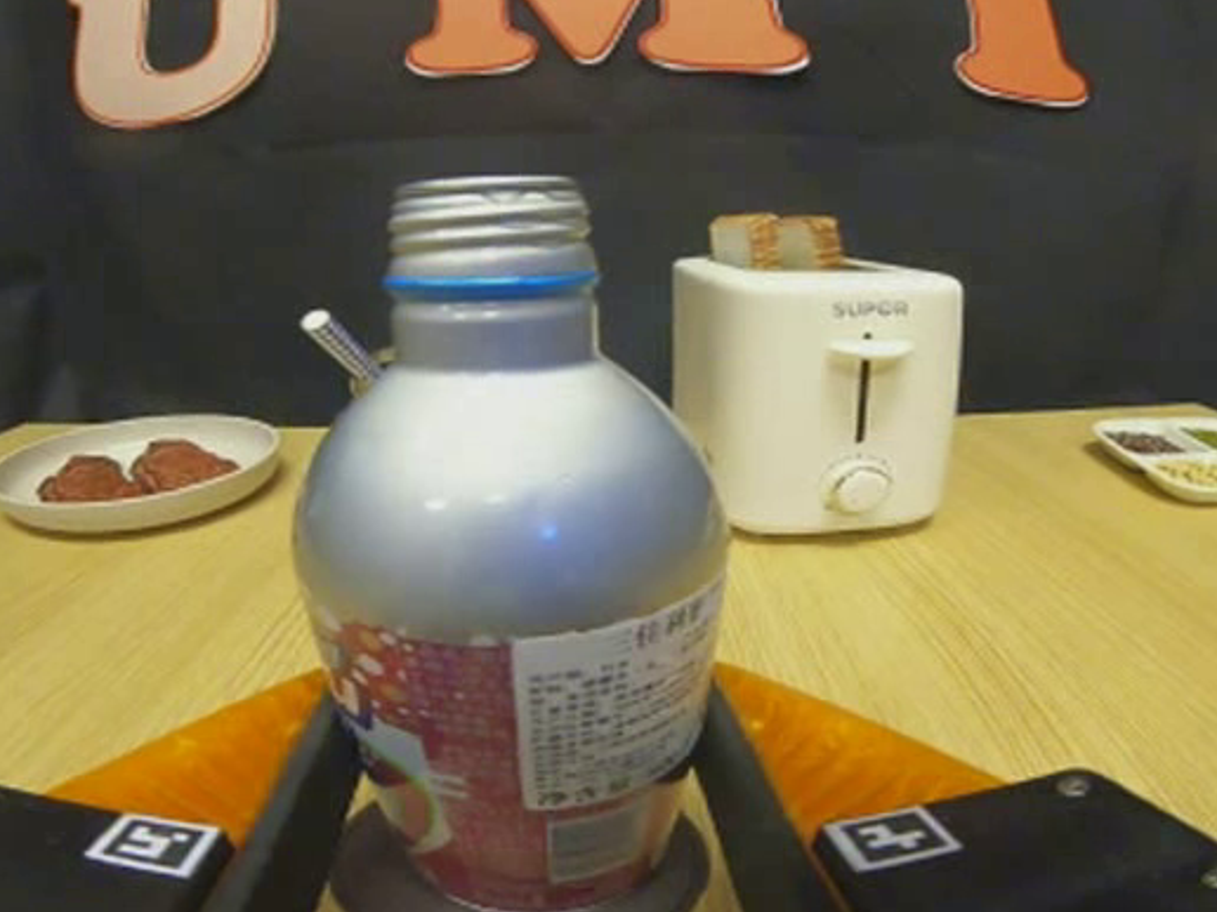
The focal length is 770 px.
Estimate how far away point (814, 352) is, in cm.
35.9
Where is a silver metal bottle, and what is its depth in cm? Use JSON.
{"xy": [508, 517], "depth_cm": 9.6}
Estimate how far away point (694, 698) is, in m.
0.12
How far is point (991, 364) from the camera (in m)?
0.67
